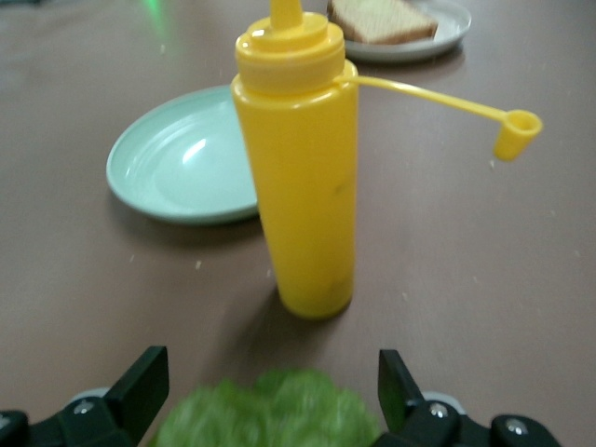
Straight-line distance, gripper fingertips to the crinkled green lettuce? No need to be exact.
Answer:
3 cm.
